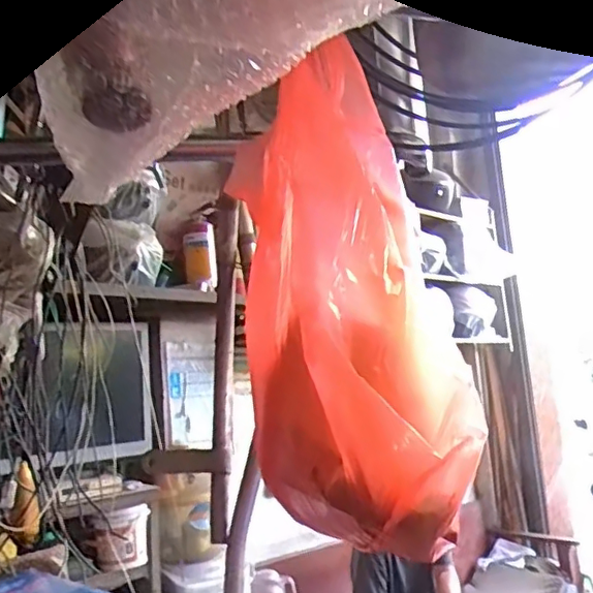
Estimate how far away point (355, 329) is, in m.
0.286
